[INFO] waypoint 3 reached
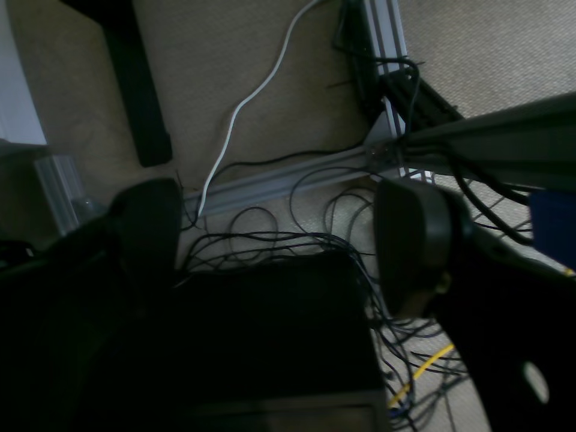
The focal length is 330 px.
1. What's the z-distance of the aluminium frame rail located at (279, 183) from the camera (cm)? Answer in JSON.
{"answer_cm": 77.7}
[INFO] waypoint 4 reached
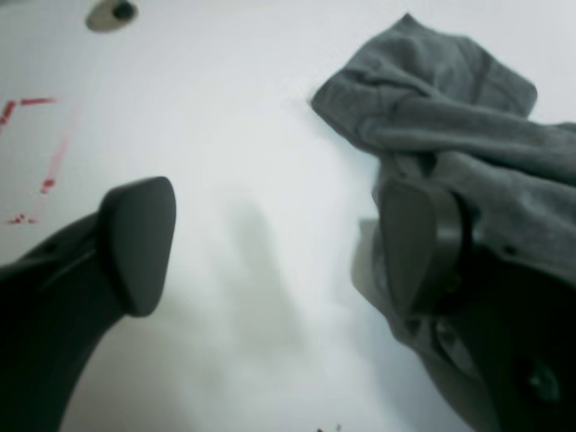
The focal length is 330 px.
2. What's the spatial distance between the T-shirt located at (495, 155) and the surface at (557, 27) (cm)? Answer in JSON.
{"answer_cm": 25.7}
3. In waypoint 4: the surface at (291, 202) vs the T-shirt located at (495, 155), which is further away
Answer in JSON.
{"answer": "surface at (291, 202)"}
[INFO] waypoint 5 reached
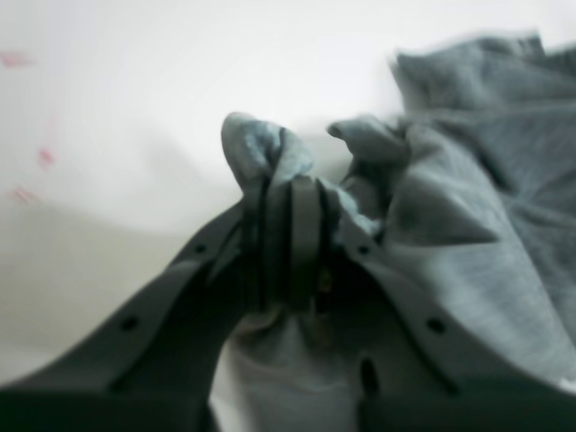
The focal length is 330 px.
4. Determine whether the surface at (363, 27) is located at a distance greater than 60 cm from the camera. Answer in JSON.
{"answer": false}
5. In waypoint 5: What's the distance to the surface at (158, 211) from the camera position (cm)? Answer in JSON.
{"answer_cm": 28.7}
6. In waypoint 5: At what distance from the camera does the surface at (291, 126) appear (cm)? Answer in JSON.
{"answer_cm": 31.4}
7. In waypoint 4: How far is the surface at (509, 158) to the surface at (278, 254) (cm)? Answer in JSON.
{"answer_cm": 15.5}
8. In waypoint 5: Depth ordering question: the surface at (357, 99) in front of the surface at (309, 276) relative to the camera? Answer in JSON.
{"answer": false}
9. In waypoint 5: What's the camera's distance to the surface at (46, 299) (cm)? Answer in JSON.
{"answer_cm": 26.1}
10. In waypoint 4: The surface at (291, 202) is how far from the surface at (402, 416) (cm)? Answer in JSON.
{"answer_cm": 15.5}
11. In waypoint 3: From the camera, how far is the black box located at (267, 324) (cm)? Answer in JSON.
{"answer_cm": 48.6}
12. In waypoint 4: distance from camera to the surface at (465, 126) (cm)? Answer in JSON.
{"answer_cm": 21.2}
